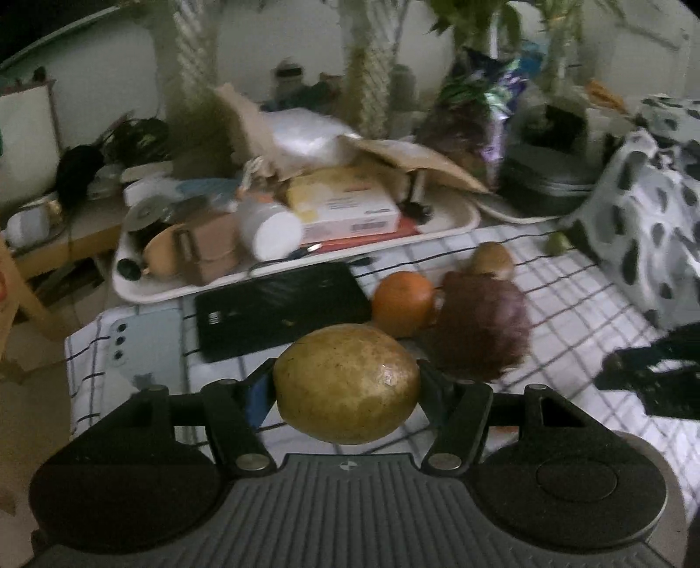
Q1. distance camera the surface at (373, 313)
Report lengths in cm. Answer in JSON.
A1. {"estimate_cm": 25.1}

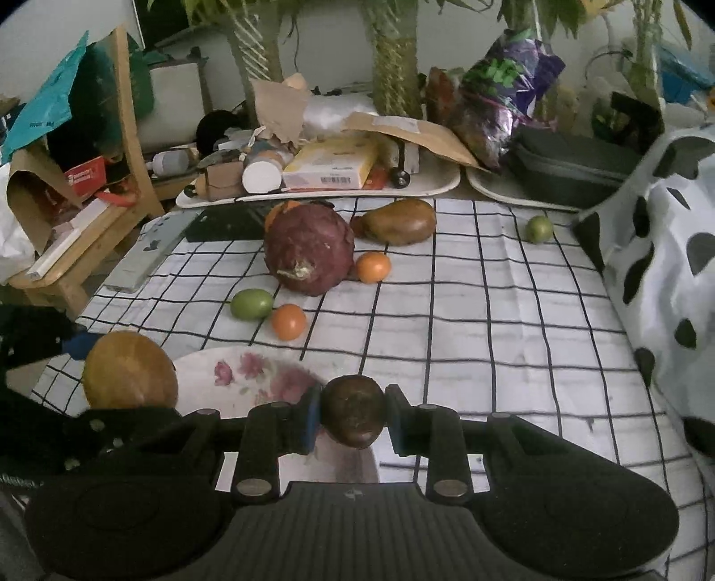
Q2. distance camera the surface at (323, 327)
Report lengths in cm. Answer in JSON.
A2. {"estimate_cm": 26.8}

